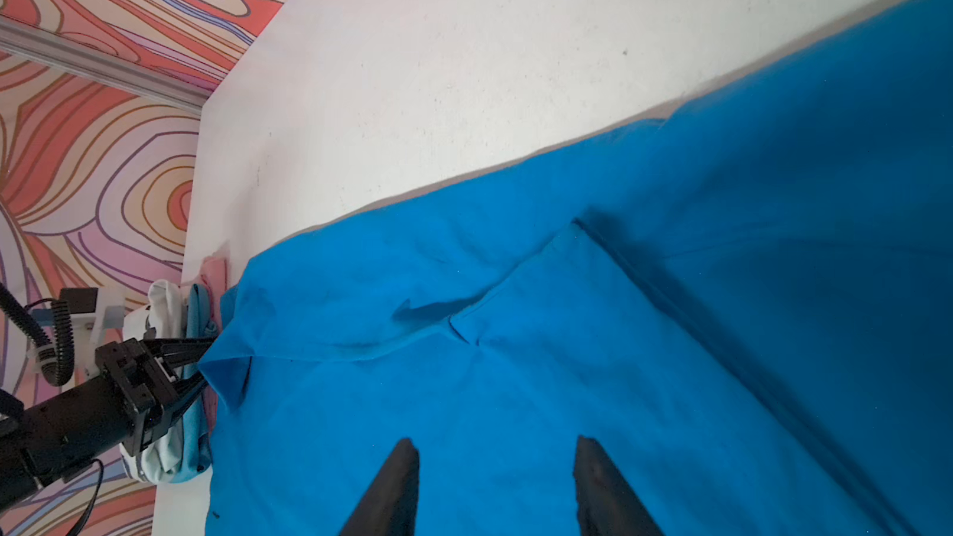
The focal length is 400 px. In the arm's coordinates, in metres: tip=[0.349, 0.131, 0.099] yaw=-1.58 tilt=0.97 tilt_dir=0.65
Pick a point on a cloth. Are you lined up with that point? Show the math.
Cloth: pixel (767, 288)
Spot straight below the gripper: (621, 415)
Error right in the picture ≈ 0.053 m
Error up in the picture ≈ 0.040 m
Picture right, in the arm's axes = (cos(yaw), sin(yaw)) = (cos(-1.58), sin(-1.58)) = (-0.009, -1.000)
Picture up, in the arm's axes = (-sin(yaw), cos(yaw)) = (1.000, -0.009)
Move = error right × picture right + error up × picture up = 0.053 × (-0.009, -1.000) + 0.040 × (1.000, -0.009) = (0.040, -0.053) m
New position = tip + move = (0.349, 0.131) + (0.040, -0.053) = (0.389, 0.078) m
Length of the move = √(0.040² + (-0.053)²) = 0.066 m
Lined up (within 0.02 m)? 0.066 ≥ 0.02, so no
